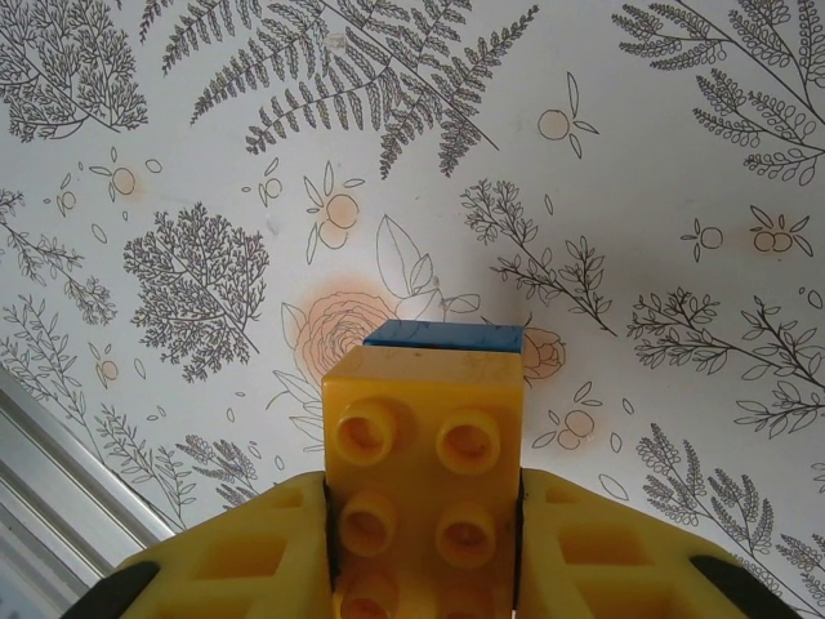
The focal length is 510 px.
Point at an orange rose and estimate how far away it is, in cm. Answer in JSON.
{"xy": [342, 319], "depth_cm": 16.5}
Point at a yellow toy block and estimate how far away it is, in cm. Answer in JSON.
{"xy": [422, 424], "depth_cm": 7.9}
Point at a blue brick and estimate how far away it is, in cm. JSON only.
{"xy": [410, 334], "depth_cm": 11.2}
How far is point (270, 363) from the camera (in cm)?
17.5
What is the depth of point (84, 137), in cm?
17.4
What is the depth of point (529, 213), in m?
0.144
